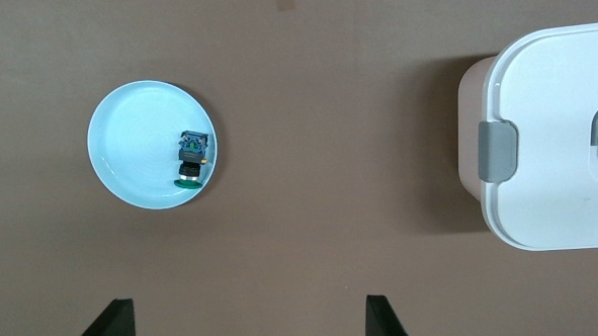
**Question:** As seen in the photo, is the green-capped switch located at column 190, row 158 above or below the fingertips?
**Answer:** above

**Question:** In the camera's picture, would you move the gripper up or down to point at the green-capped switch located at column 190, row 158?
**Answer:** up

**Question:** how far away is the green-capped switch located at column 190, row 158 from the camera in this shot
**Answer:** 21.3 inches

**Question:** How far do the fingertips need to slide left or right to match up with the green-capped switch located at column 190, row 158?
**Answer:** left by 4.3 inches

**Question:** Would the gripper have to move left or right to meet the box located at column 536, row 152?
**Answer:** right

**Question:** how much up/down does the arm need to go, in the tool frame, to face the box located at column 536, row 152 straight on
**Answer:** up by 1.8 inches

